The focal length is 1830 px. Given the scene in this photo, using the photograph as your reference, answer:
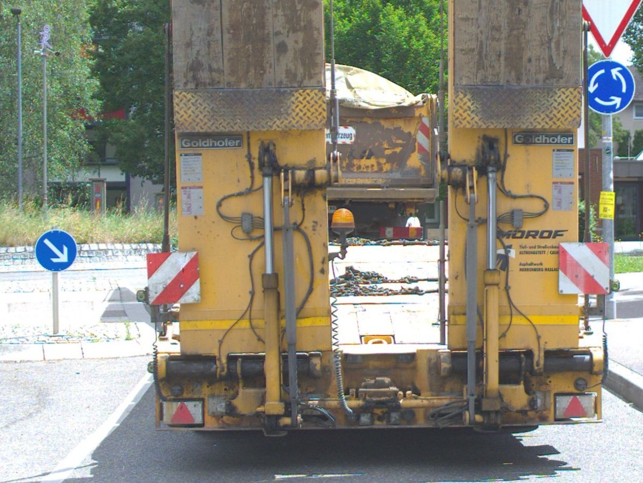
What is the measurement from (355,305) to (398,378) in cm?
194

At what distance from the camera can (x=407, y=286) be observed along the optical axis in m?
14.0

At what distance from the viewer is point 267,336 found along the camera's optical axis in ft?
32.8

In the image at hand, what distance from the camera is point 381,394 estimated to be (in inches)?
398

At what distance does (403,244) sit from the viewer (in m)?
18.3

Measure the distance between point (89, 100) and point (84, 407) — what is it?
59.7 metres

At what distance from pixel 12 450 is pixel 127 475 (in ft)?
4.72

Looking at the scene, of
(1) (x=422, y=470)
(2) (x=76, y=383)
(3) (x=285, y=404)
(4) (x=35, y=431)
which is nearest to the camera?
(3) (x=285, y=404)

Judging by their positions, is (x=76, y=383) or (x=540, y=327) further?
(x=76, y=383)

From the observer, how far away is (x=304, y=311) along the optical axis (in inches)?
388

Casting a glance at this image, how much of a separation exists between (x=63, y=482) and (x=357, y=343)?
1.80 metres

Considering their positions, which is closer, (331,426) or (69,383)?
(331,426)

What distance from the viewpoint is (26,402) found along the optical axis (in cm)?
1414

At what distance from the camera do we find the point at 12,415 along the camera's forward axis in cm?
1339

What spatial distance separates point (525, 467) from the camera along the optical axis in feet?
34.0

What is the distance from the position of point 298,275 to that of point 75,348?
8000 millimetres

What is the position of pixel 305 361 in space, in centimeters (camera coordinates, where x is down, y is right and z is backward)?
(64, -9, -989)

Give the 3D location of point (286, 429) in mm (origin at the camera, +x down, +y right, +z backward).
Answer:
(1006, -190, -9859)

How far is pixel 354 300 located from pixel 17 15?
51195 millimetres

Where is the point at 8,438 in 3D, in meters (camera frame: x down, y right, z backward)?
(1.29, -2.07, -12.15)

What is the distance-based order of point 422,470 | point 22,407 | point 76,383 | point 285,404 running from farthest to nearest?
point 76,383, point 22,407, point 422,470, point 285,404

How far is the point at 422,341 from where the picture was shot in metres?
10.5

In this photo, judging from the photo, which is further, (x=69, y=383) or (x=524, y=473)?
(x=69, y=383)
